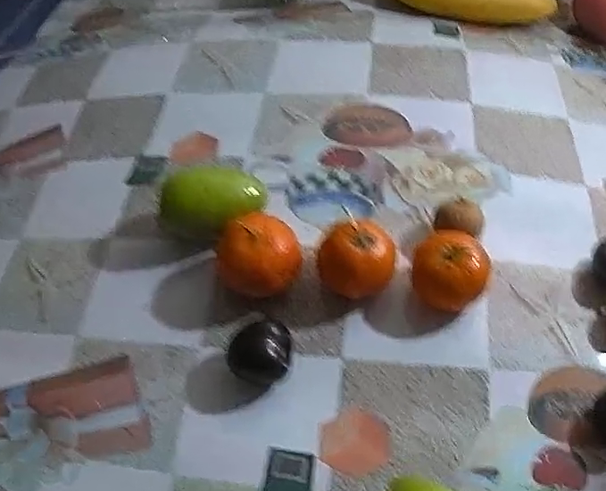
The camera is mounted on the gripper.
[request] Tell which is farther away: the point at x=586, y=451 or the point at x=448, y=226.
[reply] point at x=448, y=226
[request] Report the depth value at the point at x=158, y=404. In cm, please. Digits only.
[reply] 23.4
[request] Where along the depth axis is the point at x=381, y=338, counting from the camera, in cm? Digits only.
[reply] 24.6
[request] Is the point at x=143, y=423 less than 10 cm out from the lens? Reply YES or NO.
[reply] NO
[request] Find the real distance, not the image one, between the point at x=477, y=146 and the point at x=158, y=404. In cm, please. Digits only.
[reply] 23.1
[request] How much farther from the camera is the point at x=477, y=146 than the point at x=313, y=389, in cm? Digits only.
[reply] 8.4
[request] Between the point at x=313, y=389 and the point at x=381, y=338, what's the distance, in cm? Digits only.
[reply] 4.0
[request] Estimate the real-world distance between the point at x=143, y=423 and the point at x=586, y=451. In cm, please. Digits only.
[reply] 19.9
